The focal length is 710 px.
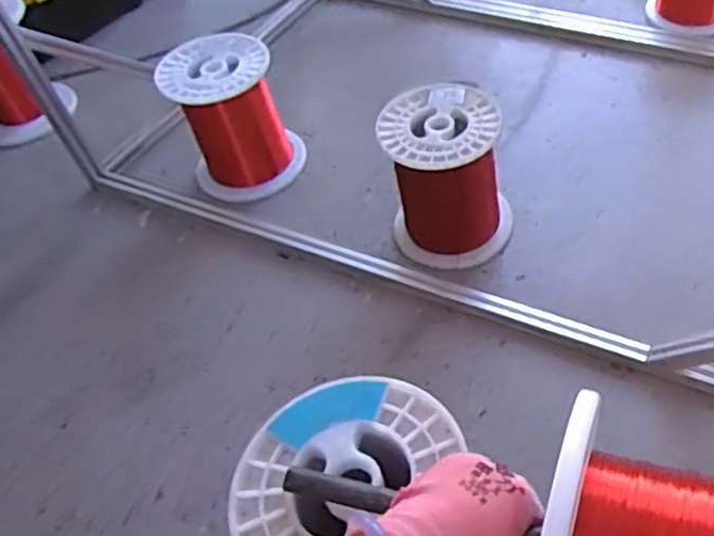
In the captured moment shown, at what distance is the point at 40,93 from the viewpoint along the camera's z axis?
1.392 metres

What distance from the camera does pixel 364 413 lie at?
575mm

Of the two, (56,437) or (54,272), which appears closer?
(56,437)

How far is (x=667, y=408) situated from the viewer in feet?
3.071

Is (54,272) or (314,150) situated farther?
(314,150)

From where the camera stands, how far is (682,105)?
1386 mm

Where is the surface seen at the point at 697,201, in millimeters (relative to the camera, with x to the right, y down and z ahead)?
(626, -124, 1216)

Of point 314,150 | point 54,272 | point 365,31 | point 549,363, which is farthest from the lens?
point 365,31

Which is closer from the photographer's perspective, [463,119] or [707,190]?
[463,119]

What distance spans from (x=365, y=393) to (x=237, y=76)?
86.6 centimetres

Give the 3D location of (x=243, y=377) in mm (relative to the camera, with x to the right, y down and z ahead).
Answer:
(-166, 168, 1150)

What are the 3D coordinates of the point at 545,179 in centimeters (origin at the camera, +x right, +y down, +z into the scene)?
(35.5, -16.6, 128.9)

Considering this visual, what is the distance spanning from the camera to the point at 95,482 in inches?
43.70

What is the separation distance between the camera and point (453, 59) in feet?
5.237

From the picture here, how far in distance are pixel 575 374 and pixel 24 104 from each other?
4.363 ft

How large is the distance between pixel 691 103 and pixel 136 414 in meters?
1.189

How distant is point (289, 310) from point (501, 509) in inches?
31.70

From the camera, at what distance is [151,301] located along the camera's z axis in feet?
4.074

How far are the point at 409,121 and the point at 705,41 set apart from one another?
0.832 meters

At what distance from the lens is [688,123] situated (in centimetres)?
135.1

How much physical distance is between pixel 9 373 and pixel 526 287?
0.821m

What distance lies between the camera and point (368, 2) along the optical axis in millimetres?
1797

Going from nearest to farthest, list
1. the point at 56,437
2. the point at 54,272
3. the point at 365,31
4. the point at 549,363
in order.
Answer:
the point at 549,363 < the point at 56,437 < the point at 54,272 < the point at 365,31
